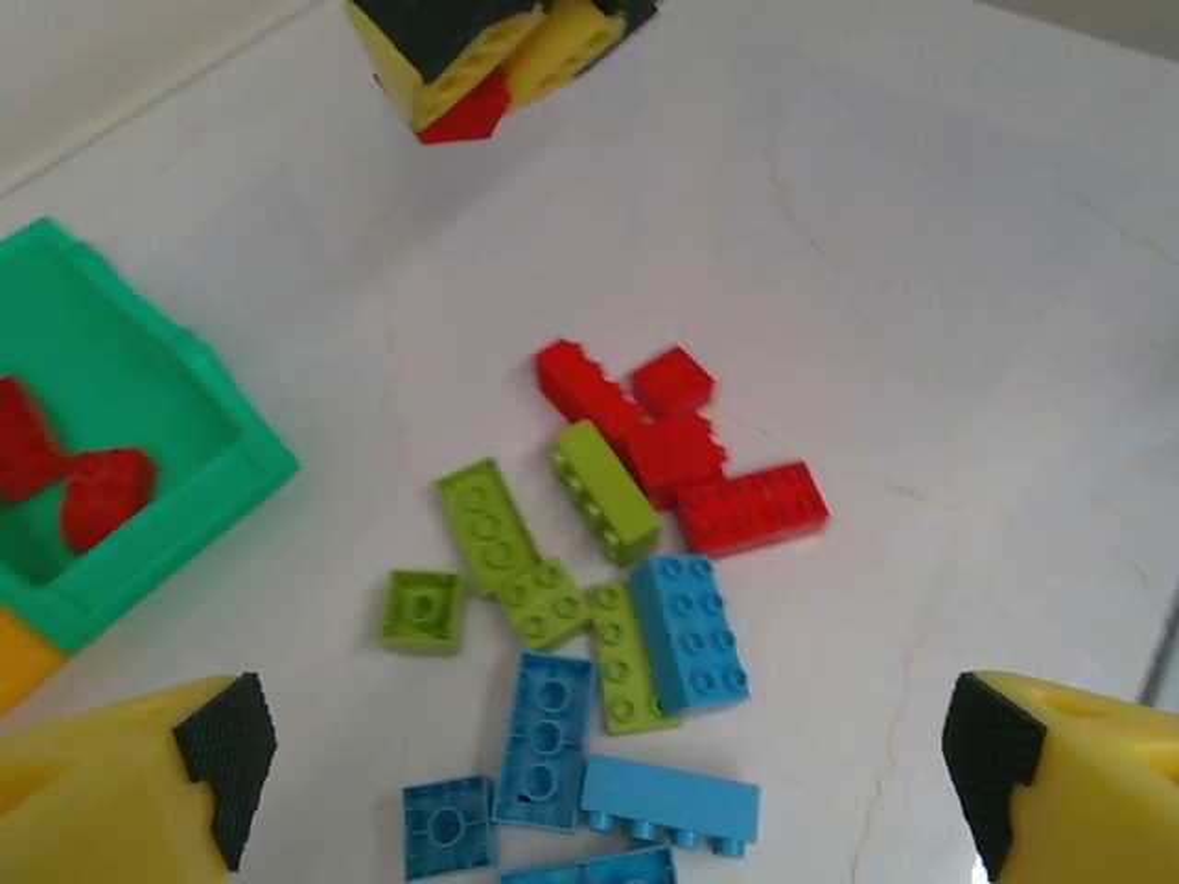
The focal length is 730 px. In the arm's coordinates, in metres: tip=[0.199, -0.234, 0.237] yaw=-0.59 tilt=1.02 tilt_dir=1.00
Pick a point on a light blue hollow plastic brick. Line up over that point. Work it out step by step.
Light blue hollow plastic brick: at (649, 796)
Going straight down, the gripper lands at: (621, 839)
Gap right in the picture ≈ 0.011 m
Gap up in the picture ≈ 0.011 m
Picture right, in the arm's axes = (cos(yaw), sin(yaw)) = (cos(-0.59), sin(-0.59)) = (0.831, -0.556)
Picture up, in the arm's axes = (-sin(yaw), cos(yaw)) = (0.556, 0.831)
Move = gap right × picture right + gap up × picture up = 0.011 × (0.831, -0.556) + 0.011 × (0.556, 0.831) = (0.015, 0.003) m
Goal = tip + move = (0.199, -0.234) + (0.015, 0.003) = (0.214, -0.231) m
Length of the move = √(0.015² + 0.003²) = 0.015 m
Already lined up (within 0.02 m)? 0.015 < 0.02, so yes
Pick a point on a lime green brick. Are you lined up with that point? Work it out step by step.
Lime green brick: at (632, 709)
Going straight down, the gripper lands at: (621, 839)
Gap right in the picture ≈ 0.006 m
Gap up in the picture ≈ 0.046 m
Picture right, in the arm's axes = (cos(yaw), sin(yaw)) = (cos(-0.59), sin(-0.59)) = (0.831, -0.556)
Picture up, in the arm's axes = (-sin(yaw), cos(yaw)) = (0.556, 0.831)
Move = gap right × picture right + gap up × picture up = 0.006 × (0.831, -0.556) + 0.046 × (0.556, 0.831) = (0.031, 0.035) m
Goal = tip + move = (0.199, -0.234) + (0.031, 0.035) = (0.230, -0.199) m
Length of the move = √(0.031² + 0.035²) = 0.047 m
Lined up (within 0.02 m)? 0.047 ≥ 0.02, so no
